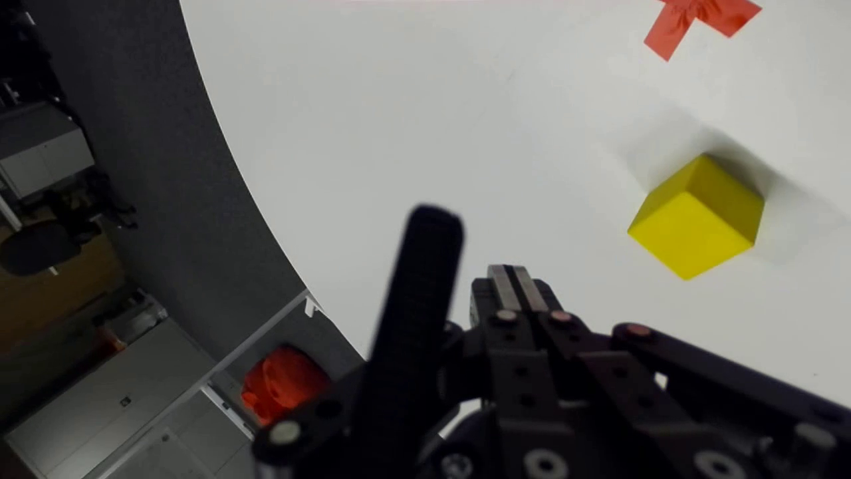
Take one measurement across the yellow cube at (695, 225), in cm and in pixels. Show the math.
Real span ≈ 6.7 cm
Endpoints: (664, 264), (734, 179)
Span in the image = √((734 - 664)² + (264 - 179)²) = 110 px
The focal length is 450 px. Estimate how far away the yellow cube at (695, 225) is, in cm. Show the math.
Depth = focal length · real span / span in the image = 450 · 6.7 / 110 = 27.4 cm
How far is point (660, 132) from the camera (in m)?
0.30
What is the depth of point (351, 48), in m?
0.42
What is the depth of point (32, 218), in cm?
374.3
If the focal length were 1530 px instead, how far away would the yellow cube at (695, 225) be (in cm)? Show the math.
Depth = focal length · real span / span in the image = 1530 · 6.7 / 110 = 93.2 cm
